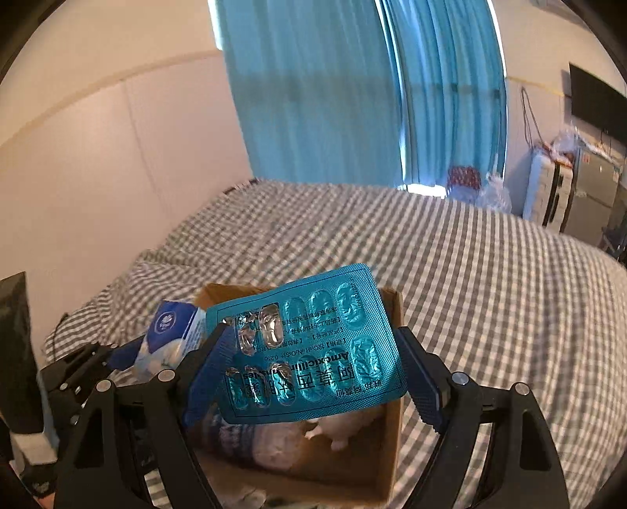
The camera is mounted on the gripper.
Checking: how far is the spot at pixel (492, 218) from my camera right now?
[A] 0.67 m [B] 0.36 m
[B] 0.36 m
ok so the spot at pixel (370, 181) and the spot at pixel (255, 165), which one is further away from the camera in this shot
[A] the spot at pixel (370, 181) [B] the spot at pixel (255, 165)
[A] the spot at pixel (370, 181)
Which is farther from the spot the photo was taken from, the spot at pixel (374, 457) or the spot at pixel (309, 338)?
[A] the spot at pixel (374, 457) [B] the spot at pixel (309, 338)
[A] the spot at pixel (374, 457)
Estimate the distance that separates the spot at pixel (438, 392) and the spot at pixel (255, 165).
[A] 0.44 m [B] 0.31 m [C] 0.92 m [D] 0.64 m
[C] 0.92 m
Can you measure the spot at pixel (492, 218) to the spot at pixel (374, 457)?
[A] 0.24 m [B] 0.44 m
[B] 0.44 m
